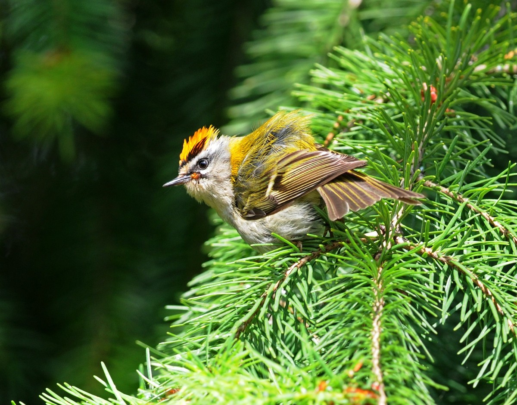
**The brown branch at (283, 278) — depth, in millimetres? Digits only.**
209

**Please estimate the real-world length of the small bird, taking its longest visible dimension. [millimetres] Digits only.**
89

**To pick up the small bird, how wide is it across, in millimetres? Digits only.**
50

